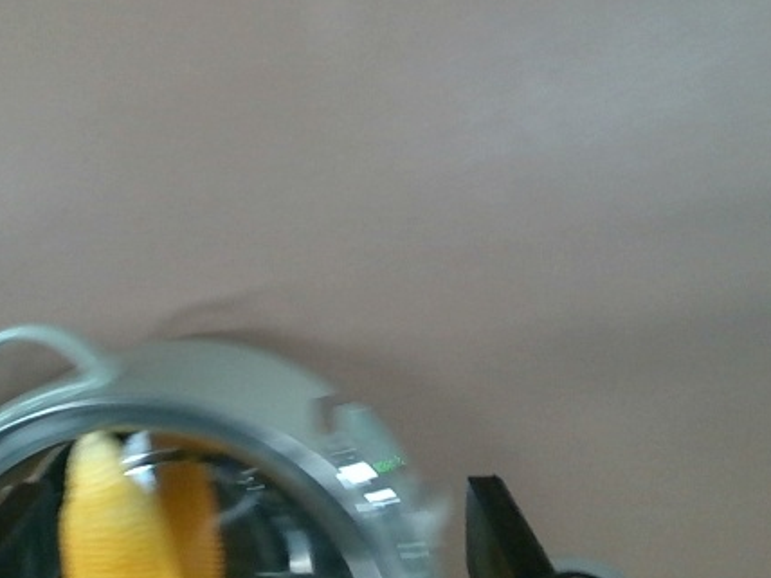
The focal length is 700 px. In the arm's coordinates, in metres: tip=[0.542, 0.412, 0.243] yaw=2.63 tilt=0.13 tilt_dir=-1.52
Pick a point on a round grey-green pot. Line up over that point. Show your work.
Round grey-green pot: pixel (253, 402)
Spot straight below the gripper: (316, 334)
Offset right in the image ~ -0.022 m
Offset up in the image ~ -0.014 m
Image right, in the arm's axes = (cos(yaw), sin(yaw)) = (cos(2.63), sin(2.63)) = (-0.872, 0.490)
Image up, in the arm's axes = (-sin(yaw), cos(yaw)) = (-0.490, -0.872)
Move = offset right * image right + offset up * image up = -0.022 * (-0.872, 0.490) + (-0.014) * (-0.490, -0.872) = (0.026, 0.001) m
New position = tip + move = (0.542, 0.412) + (0.026, 0.001) = (0.568, 0.413) m
Distance to move = sqrt(0.026**2 + 0.001**2) = 0.026 m
Lined up before moving (within 0.02 m)? 0.026 >= 0.02, so no
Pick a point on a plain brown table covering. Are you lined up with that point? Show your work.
Plain brown table covering: pixel (307, 33)
Spot straight below the gripper: (316, 334)
Offset right in the image ~ -0.004 m
Offset up in the image ~ 0.173 m
Image right, in the arm's axes = (cos(yaw), sin(yaw)) = (cos(2.63), sin(2.63)) = (-0.872, 0.490)
Image up, in the arm's axes = (-sin(yaw), cos(yaw)) = (-0.490, -0.872)
Move = offset right * image right + offset up * image up = -0.004 * (-0.872, 0.490) + 0.173 * (-0.490, -0.872) = (-0.081, -0.153) m
New position = tip + move = (0.542, 0.412) + (-0.081, -0.153) = (0.461, 0.259) m
Distance to move = sqrt((-0.081)**2 + (-0.153)**2) = 0.173 m
Lined up (within 0.02 m)? 0.173 >= 0.02, so no
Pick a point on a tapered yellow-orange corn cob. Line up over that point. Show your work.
Tapered yellow-orange corn cob: pixel (117, 573)
Spot straight below the gripper: (316, 334)
Offset right in the image ~ -0.065 m
Offset up in the image ~ -0.065 m
Image right, in the arm's axes = (cos(yaw), sin(yaw)) = (cos(2.63), sin(2.63)) = (-0.872, 0.490)
Image up, in the arm's axes = (-sin(yaw), cos(yaw)) = (-0.490, -0.872)
Move = offset right * image right + offset up * image up = -0.065 * (-0.872, 0.490) + (-0.065) * (-0.490, -0.872) = (0.089, 0.025) m
New position = tip + move = (0.542, 0.412) + (0.089, 0.025) = (0.631, 0.437) m
Distance to move = sqrt(0.089**2 + 0.025**2) = 0.092 m
Lined up before moving (within 0.02 m)? 0.092 >= 0.02, so no
